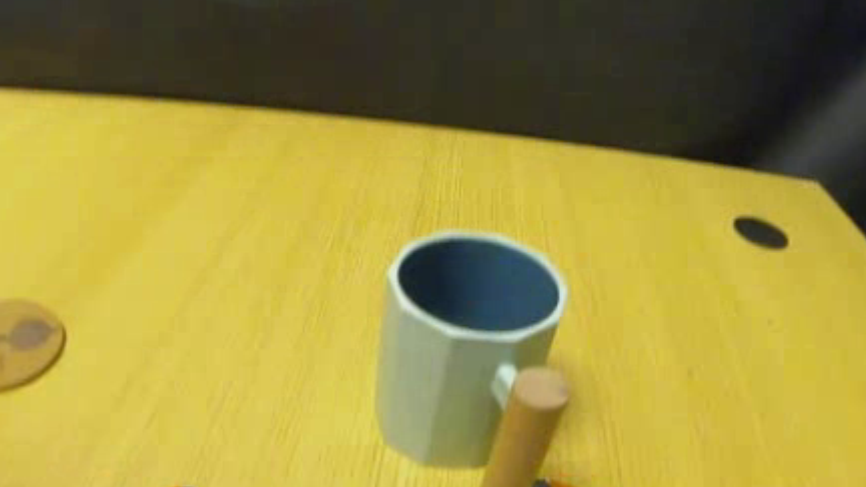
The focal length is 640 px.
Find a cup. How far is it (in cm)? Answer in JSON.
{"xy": [464, 345], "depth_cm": 24.4}
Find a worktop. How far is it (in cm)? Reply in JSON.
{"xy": [207, 285], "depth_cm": 41.4}
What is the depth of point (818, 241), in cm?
51.5
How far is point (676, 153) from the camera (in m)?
0.68
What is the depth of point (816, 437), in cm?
30.4
